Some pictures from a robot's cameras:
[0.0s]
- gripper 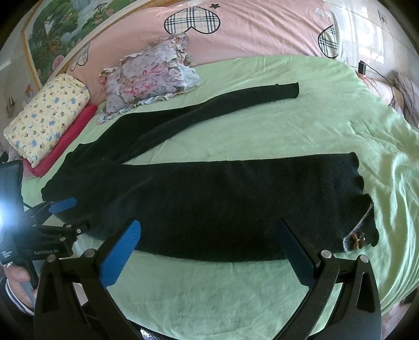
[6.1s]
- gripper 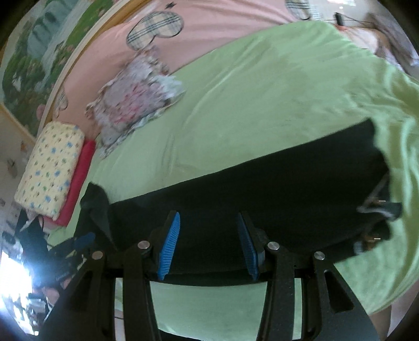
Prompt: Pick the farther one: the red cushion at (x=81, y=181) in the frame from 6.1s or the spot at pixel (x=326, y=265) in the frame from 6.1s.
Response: Of the red cushion at (x=81, y=181) in the frame from 6.1s and the spot at pixel (x=326, y=265) in the frame from 6.1s, the more remote from the camera is the red cushion at (x=81, y=181) in the frame from 6.1s.

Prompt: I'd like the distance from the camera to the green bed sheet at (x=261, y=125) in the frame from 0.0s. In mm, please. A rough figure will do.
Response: The green bed sheet at (x=261, y=125) in the frame from 0.0s sits 247mm from the camera.

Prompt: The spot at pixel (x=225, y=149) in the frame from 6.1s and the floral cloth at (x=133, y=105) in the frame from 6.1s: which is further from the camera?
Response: Between the floral cloth at (x=133, y=105) in the frame from 6.1s and the spot at pixel (x=225, y=149) in the frame from 6.1s, the one that lies farther from the camera is the floral cloth at (x=133, y=105) in the frame from 6.1s.

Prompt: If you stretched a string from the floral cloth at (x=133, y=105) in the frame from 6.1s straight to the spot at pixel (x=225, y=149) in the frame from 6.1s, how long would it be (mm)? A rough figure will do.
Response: The actual distance between the floral cloth at (x=133, y=105) in the frame from 6.1s and the spot at pixel (x=225, y=149) in the frame from 6.1s is close to 415mm.

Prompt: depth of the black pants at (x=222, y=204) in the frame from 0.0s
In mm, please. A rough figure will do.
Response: Along the camera's viewing axis, the black pants at (x=222, y=204) in the frame from 0.0s is 156mm out.

